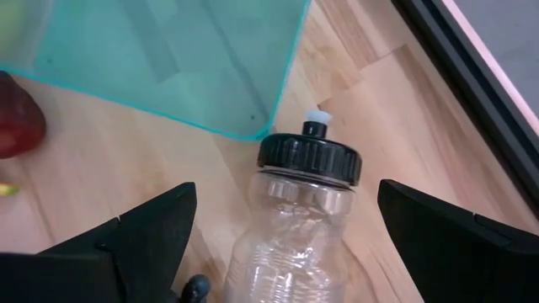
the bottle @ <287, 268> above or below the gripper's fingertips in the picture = Below.
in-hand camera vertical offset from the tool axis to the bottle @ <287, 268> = Down by 0.059 m.
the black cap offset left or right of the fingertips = Right by 0.008 m.
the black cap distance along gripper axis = 0.049 m.
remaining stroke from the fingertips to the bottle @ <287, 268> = 0.023 m.
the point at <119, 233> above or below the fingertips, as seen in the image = Below.
